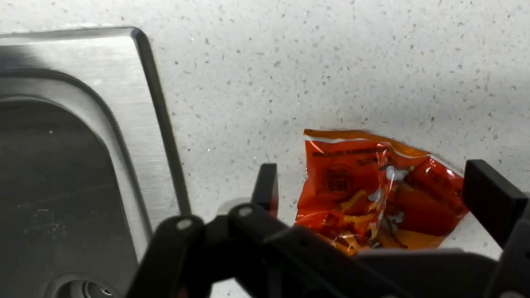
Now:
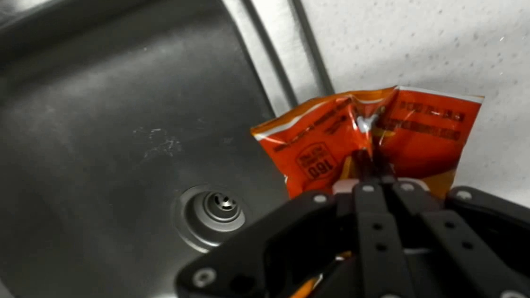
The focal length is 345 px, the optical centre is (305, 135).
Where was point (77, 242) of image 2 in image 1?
out of view
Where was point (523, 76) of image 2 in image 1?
hidden
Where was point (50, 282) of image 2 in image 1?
out of view
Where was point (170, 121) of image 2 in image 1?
[60, 205]
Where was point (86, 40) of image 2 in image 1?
out of view
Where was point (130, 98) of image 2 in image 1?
[22, 173]
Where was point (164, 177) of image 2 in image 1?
[40, 257]
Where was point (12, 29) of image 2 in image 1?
out of view
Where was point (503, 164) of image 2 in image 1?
out of view
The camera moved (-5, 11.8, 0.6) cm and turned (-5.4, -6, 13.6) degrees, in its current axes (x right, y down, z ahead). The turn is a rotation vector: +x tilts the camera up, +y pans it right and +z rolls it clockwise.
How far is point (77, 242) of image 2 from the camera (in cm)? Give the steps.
In image 1: out of view, so can't triangulate
Depth by eye ≈ 46.4 cm
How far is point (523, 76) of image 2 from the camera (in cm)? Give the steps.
In image 1: hidden, so can't triangulate
Depth by eye ≈ 25.0 cm
